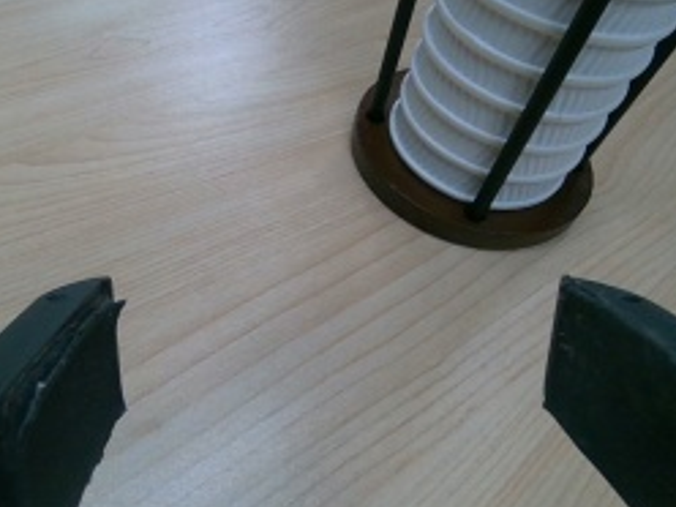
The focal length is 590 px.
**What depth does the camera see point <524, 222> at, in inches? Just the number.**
9.8

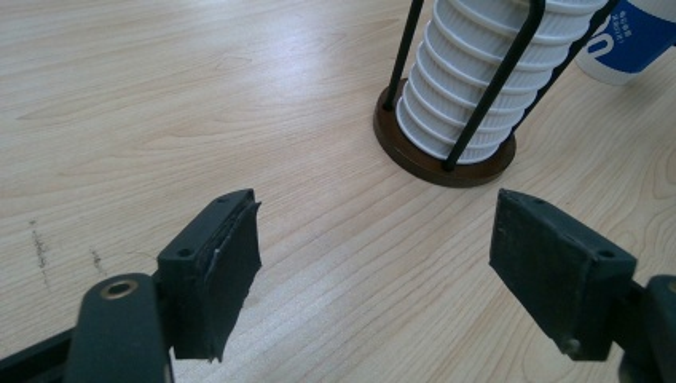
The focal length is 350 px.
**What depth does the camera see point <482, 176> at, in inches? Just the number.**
9.2

